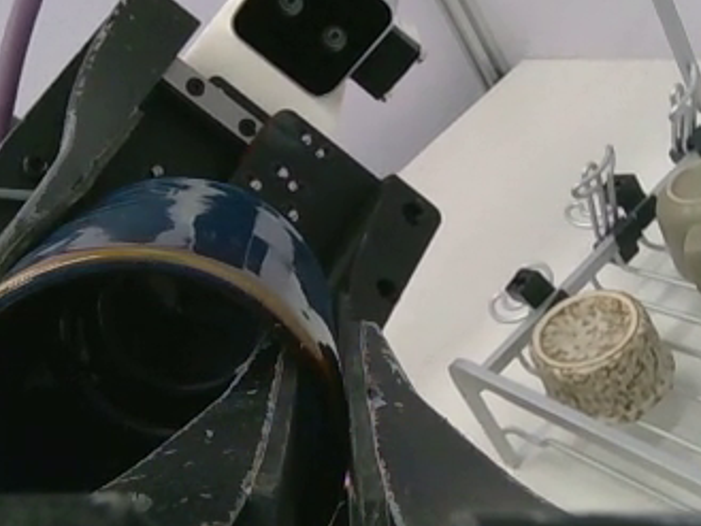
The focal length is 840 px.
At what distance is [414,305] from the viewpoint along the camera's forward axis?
707mm

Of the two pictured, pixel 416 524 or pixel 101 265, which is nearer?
pixel 416 524

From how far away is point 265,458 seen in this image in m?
0.088

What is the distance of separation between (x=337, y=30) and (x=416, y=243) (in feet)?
0.248

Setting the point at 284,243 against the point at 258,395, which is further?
the point at 284,243

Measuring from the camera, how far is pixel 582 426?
15.27 inches

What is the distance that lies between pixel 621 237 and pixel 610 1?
375 millimetres

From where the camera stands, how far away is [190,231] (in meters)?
0.135

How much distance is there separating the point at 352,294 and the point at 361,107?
29.43 inches

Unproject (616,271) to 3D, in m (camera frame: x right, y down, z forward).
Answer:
(0.194, 0.006, 0.608)

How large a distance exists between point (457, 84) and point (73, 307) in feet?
2.896

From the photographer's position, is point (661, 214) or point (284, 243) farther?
point (661, 214)

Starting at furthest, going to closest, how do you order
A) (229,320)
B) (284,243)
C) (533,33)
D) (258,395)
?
(533,33) → (229,320) → (284,243) → (258,395)

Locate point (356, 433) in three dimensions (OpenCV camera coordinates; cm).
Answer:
(0.1, 1.9, 9.7)

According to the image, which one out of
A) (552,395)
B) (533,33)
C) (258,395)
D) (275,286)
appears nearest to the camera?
(258,395)

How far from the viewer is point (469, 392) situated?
1.599 feet

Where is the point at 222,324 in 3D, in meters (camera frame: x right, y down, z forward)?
(-0.028, 0.013, 0.181)

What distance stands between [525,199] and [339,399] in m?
0.648

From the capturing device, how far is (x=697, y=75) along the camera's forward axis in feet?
1.741

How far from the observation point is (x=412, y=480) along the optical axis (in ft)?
0.271

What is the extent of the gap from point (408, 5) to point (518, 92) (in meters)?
0.164

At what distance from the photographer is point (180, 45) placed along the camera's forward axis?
0.233 m

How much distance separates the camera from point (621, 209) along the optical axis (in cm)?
53.9
